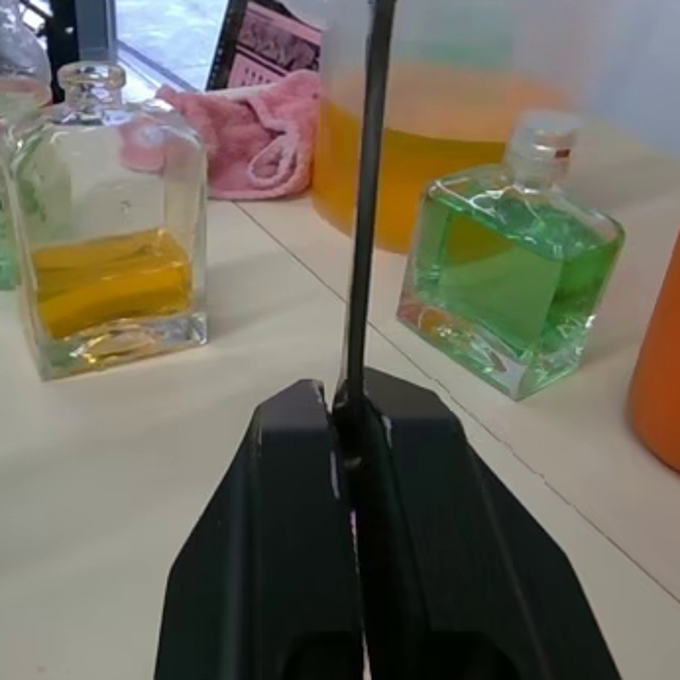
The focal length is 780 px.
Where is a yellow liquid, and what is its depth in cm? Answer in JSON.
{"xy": [97, 283], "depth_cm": 37.3}
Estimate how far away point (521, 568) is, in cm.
6.6
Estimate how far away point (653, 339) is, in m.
0.35
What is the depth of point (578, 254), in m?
0.37
